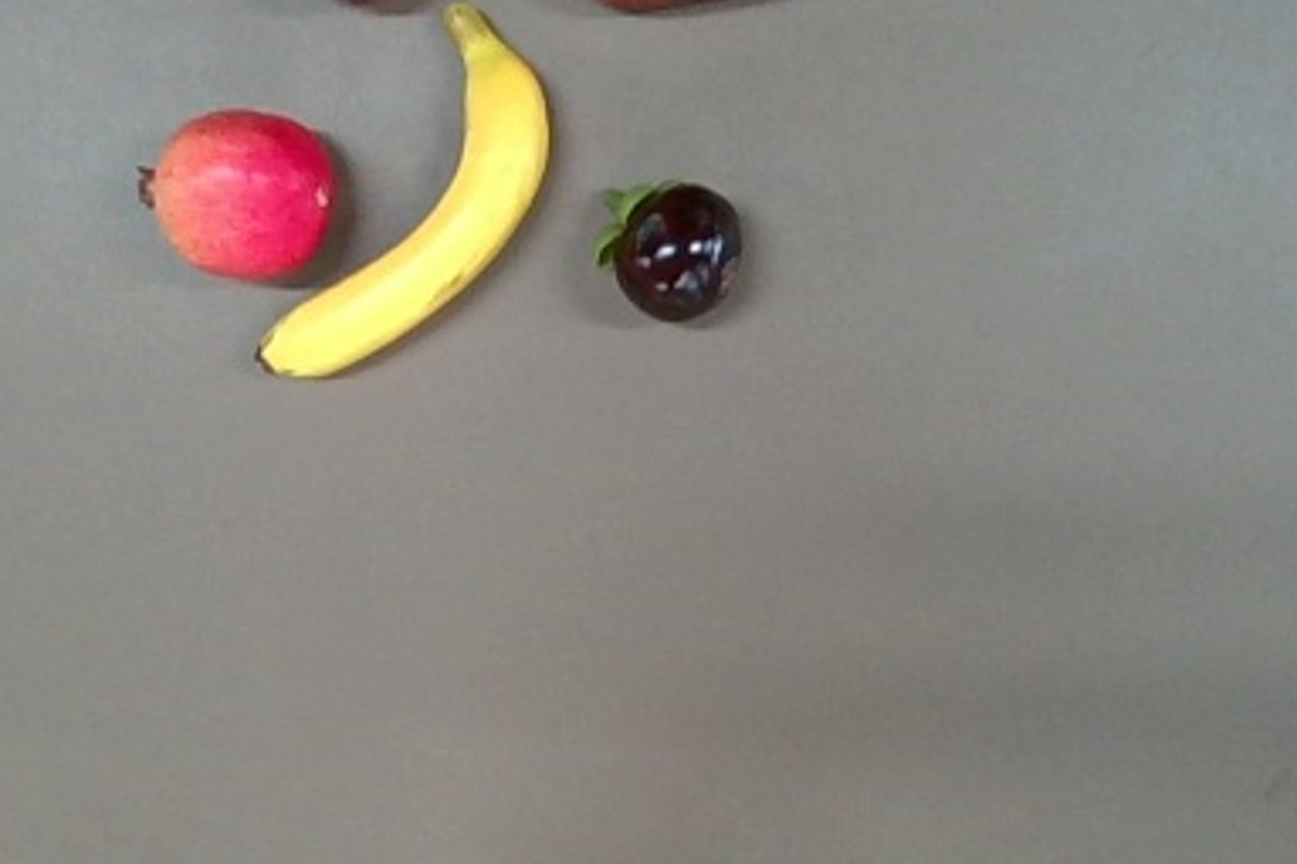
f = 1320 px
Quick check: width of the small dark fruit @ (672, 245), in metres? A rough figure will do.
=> 0.06 m
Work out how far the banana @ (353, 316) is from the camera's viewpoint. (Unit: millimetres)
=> 609 mm
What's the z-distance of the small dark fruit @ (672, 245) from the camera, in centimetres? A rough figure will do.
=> 58 cm
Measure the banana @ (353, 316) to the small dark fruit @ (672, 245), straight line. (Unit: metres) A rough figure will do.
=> 0.15 m
